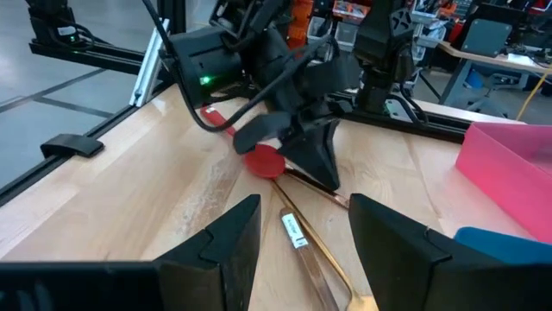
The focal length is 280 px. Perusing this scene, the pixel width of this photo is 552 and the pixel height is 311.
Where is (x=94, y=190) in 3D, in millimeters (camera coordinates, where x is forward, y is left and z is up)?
(275, 182, -32)

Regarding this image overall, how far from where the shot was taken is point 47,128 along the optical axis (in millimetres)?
1743

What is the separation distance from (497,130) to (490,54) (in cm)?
177.3

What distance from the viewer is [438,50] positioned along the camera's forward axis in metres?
2.197

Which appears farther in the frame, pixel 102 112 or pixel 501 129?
pixel 102 112

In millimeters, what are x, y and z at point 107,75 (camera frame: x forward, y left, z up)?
(2514, 1544, 750)

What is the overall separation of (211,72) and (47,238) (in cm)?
20.1

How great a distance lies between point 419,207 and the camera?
331mm

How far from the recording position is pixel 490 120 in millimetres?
591

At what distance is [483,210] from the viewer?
0.346 m

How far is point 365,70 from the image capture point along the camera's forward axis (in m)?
0.464

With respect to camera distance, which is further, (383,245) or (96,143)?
(96,143)

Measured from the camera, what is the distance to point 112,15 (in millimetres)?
3561

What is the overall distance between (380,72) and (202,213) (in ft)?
1.165

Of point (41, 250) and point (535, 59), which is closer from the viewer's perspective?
point (41, 250)

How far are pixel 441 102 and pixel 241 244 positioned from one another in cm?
282.8

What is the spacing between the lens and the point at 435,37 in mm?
1798

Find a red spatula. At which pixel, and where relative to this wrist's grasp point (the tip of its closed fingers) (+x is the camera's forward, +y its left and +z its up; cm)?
[262,161], offset (21.7, 2.8, 1.5)
